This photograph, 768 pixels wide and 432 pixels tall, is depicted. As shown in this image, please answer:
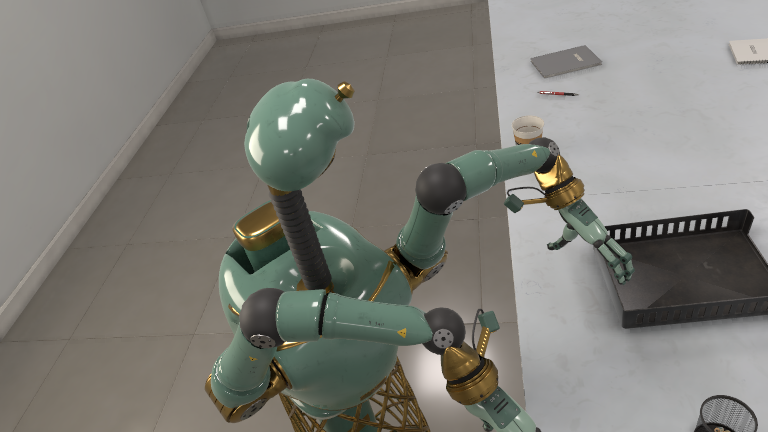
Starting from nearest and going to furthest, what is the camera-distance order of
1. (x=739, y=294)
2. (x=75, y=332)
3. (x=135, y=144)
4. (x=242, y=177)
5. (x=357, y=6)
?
(x=739, y=294) < (x=75, y=332) < (x=242, y=177) < (x=135, y=144) < (x=357, y=6)

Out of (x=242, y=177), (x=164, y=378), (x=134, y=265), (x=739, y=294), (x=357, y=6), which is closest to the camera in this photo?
(x=739, y=294)

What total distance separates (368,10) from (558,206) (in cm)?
413.8

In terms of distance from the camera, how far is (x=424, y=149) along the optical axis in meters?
3.189

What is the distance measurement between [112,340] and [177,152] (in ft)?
4.855

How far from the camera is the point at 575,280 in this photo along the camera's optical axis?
134.5cm

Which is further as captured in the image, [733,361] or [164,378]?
[164,378]

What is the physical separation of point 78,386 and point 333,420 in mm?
1570

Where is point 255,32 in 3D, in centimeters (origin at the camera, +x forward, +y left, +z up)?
(492.5, 108.4, 154.8)

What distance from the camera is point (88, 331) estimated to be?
2.601 meters

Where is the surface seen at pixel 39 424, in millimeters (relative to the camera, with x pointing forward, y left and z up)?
(2262, 1335, -808)

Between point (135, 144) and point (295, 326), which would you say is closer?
point (295, 326)

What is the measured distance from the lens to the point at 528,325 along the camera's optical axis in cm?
127.5

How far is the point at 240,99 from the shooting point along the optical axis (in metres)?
4.067

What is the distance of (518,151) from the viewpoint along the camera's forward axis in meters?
0.879

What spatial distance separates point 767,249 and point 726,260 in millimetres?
99

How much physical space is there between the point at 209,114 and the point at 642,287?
3327mm

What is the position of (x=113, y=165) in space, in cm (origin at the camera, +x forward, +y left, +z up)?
(353.4, 163.7, 30.6)

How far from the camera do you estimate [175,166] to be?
3548 millimetres

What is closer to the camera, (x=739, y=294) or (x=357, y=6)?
(x=739, y=294)

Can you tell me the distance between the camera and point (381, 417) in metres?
1.142

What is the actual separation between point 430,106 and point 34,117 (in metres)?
2.136

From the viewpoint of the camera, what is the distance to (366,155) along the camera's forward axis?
3.252m
